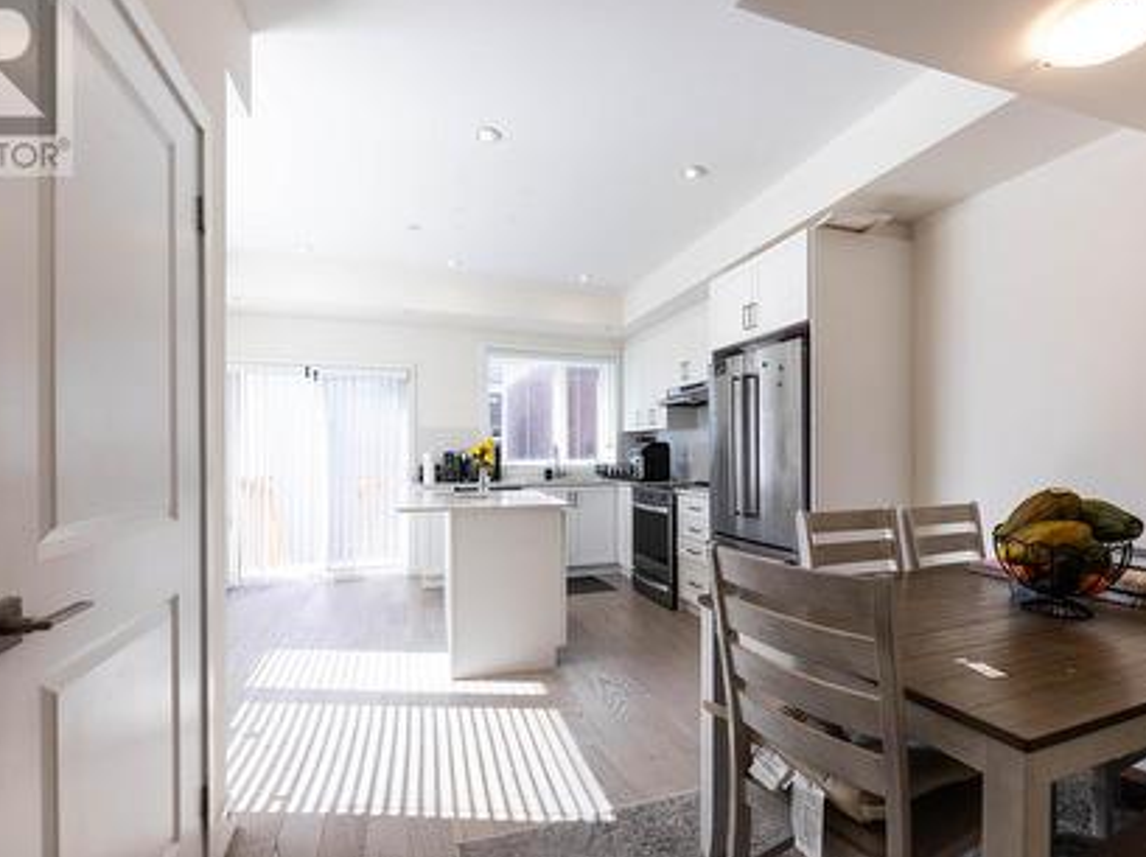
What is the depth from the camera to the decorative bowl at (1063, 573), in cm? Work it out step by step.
Edge pixels: (994, 552), (1130, 557)
True size across the line of sight ≈ 31.5 cm
Apparent size = sqrt((1130 - 994)^2 + (557 - 552)^2) = 136 px
Focal length ≈ 580 px
Distance from the camera = focal length * true size / apparent size = 580 * 31.5 / 136 = 134.3 cm
